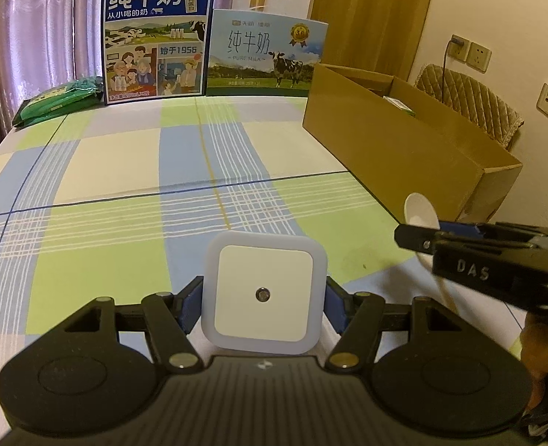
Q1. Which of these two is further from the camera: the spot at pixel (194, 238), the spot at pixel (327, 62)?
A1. The spot at pixel (327, 62) is further away.

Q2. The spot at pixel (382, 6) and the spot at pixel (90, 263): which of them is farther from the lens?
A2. The spot at pixel (382, 6), I'd say.

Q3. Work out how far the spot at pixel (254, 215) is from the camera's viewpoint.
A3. 311 millimetres from the camera.

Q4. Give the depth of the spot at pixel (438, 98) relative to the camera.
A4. Maybe 746 millimetres.

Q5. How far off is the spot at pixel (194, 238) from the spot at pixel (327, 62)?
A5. ~733 millimetres

